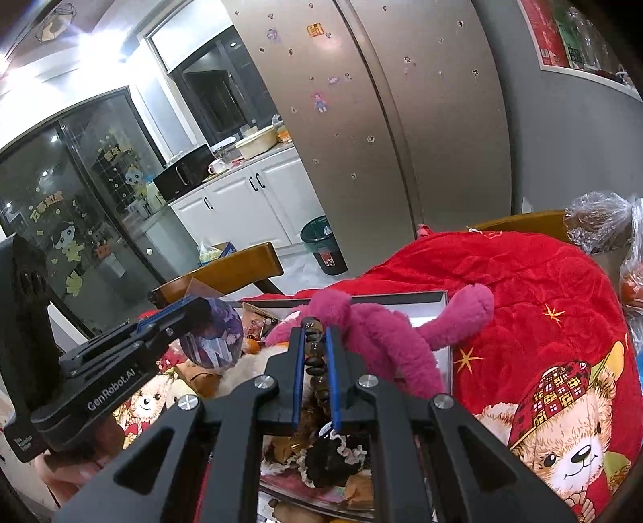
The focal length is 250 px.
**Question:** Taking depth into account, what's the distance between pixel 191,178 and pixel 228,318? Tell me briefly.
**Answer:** Around 70.0 in, point to point.

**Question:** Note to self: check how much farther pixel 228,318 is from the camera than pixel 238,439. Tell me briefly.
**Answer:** By about 5.0 in.

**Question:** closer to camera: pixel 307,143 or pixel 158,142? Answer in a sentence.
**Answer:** Pixel 307,143 is closest.

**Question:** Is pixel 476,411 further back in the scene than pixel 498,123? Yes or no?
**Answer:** no

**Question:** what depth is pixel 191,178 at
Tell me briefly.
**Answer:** Estimated at 62.0 in.

